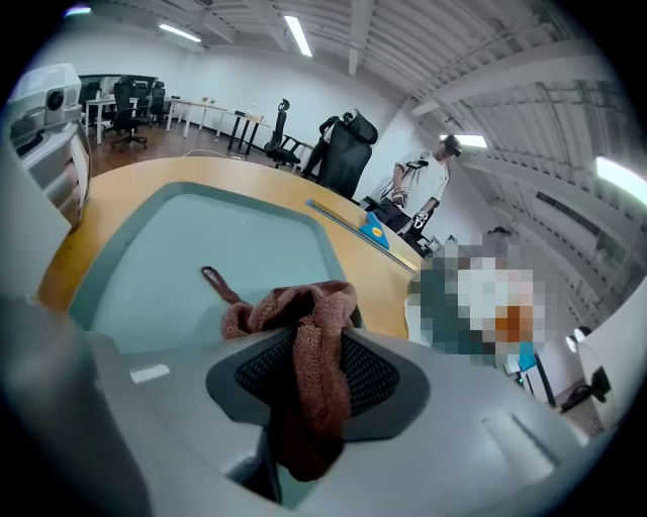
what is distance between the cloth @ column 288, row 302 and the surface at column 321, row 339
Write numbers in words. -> four centimetres
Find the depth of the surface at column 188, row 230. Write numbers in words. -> thirteen centimetres
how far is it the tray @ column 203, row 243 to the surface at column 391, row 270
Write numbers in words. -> thirty-two centimetres
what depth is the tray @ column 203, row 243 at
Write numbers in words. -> thirteen centimetres
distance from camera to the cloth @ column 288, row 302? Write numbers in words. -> eleven centimetres
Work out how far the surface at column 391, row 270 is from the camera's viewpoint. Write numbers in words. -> thirty centimetres
